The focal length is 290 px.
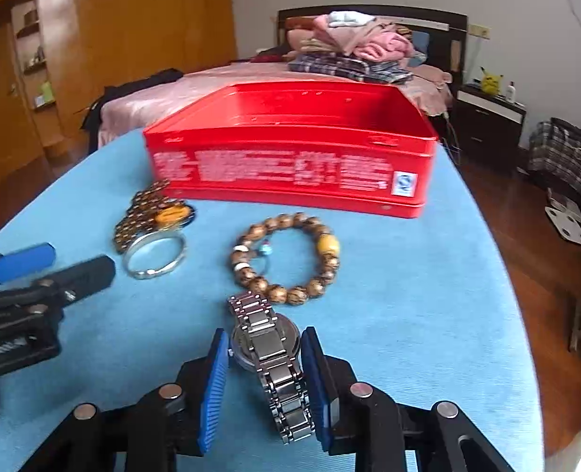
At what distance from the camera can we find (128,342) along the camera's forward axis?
13.7 centimetres

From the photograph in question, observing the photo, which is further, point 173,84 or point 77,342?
point 173,84

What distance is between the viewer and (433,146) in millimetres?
184

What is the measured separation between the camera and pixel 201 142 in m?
0.22

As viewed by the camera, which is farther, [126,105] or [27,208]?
[126,105]

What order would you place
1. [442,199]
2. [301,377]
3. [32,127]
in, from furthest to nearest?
[32,127] > [442,199] > [301,377]

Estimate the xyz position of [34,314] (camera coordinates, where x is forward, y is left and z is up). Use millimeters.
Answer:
(71, 90, -26)

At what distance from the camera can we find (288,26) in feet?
5.37

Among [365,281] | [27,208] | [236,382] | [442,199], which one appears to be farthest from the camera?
[27,208]

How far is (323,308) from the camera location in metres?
0.16

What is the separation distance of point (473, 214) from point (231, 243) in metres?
0.21

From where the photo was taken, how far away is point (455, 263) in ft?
0.59

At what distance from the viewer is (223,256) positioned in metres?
0.19

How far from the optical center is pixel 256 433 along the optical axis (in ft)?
0.34

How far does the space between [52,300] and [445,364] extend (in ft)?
0.61

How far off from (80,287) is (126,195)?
7.72 inches

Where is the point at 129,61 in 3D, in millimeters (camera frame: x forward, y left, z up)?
(2386, 1662, 1942)

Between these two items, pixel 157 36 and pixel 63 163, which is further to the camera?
pixel 157 36

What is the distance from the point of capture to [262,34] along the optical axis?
284.4 cm

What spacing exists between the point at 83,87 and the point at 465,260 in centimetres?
335.8

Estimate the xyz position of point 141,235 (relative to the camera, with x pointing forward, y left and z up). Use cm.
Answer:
(20.8, 11.6, 0.2)

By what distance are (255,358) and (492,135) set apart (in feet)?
6.59

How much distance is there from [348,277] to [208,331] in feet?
0.29
